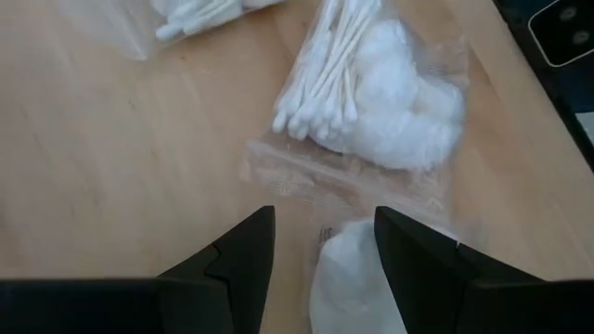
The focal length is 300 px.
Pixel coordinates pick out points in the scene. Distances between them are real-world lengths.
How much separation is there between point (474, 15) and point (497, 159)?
0.373 ft

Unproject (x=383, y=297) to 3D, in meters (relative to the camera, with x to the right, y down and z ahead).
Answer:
(0.030, 0.045, 0.106)

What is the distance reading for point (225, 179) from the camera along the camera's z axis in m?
0.117

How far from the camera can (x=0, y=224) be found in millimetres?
89

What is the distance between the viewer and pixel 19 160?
95mm

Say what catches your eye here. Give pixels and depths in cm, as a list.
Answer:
- packet [357,278]: 10.4 cm

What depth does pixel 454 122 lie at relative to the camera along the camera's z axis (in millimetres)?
137

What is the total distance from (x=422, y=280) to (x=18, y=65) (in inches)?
5.69

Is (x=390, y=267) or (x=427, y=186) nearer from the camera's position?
(x=390, y=267)

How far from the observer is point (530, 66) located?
226mm

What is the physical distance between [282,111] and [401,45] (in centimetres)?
6.3

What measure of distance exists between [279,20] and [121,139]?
9.4 cm

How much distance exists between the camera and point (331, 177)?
0.428 feet

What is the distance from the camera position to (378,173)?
0.140 m

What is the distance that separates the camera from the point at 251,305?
0.075 metres

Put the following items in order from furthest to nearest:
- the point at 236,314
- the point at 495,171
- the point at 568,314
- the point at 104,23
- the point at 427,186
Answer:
the point at 495,171 > the point at 427,186 > the point at 104,23 > the point at 236,314 > the point at 568,314

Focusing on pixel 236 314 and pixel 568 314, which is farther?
pixel 236 314

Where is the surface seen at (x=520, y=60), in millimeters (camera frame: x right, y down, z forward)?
(166, -82, 224)
